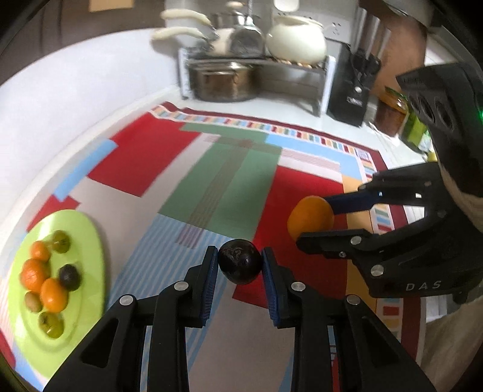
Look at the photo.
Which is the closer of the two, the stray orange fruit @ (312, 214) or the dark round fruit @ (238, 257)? I'd say the dark round fruit.
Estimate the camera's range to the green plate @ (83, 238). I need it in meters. The green plate @ (83, 238) sits about 0.15 meters away.
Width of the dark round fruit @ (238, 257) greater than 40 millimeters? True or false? false
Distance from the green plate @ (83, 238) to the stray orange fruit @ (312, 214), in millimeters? That's roughly 229 millimeters.
